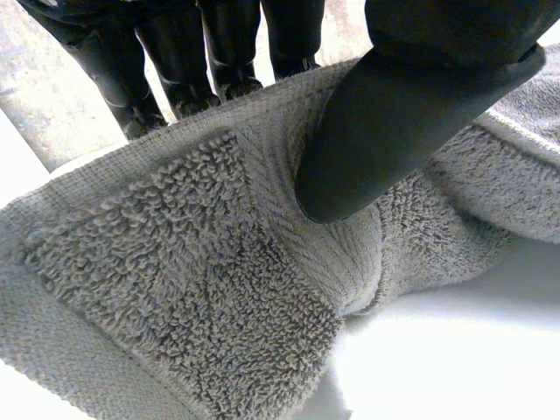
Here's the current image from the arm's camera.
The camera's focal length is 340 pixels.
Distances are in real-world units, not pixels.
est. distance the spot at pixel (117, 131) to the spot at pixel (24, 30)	19 cm
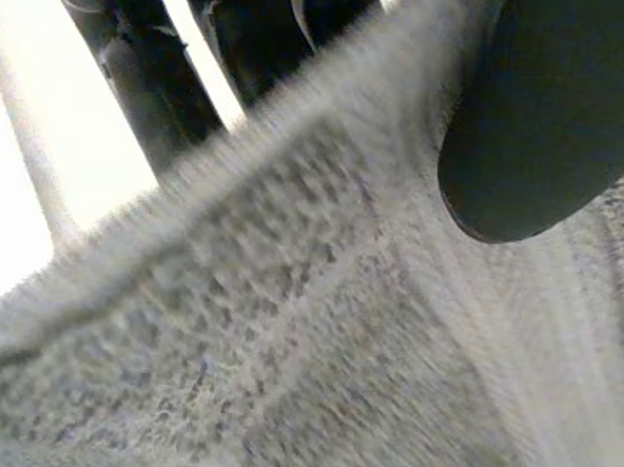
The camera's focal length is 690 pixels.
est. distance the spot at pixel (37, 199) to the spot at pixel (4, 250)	5 cm
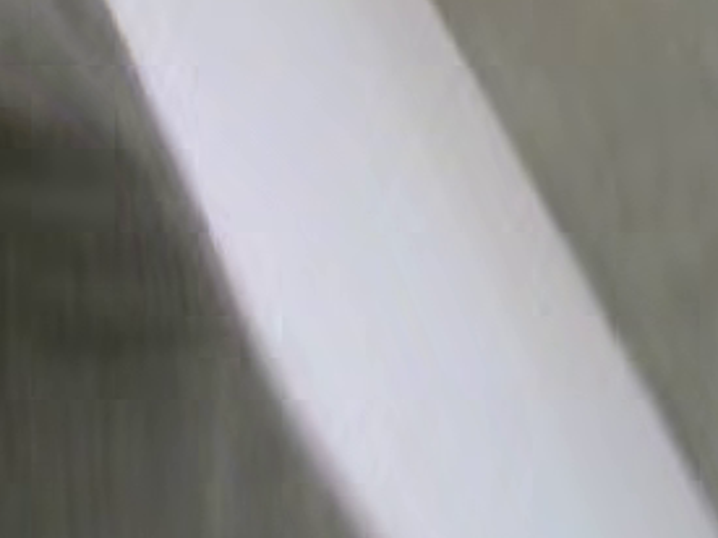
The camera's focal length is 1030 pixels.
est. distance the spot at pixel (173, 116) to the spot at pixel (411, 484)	17 cm
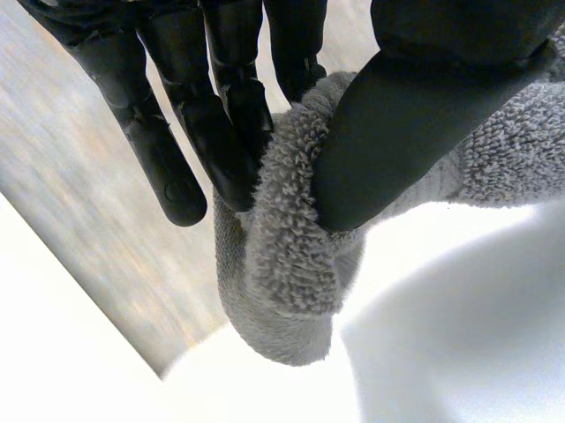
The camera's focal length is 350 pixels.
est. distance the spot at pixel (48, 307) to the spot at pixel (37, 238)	14 cm
